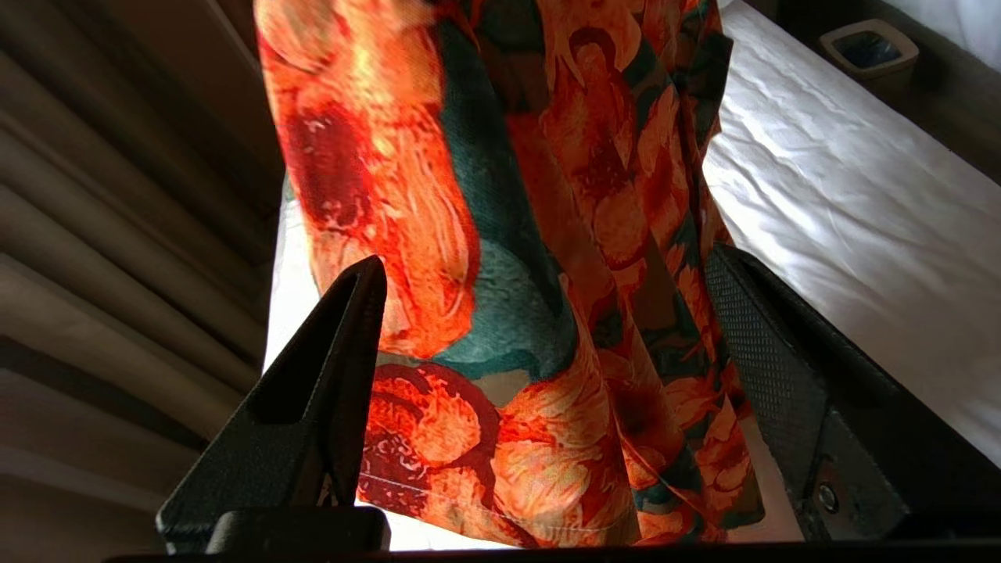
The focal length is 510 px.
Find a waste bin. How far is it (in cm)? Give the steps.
Location: (873, 53)
Edge pixels: (839, 28), (910, 79)
Size in pixels = sqrt((910 - 839)^2 + (79 - 28)^2) = 87 px
Real size: about 23.5 cm
Distance = focal length * real size / size in pixels = 510 * 23.5 / 87 = 137.8 cm
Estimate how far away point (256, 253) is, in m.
1.954
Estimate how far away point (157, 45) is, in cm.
167.7
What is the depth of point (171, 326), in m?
1.356
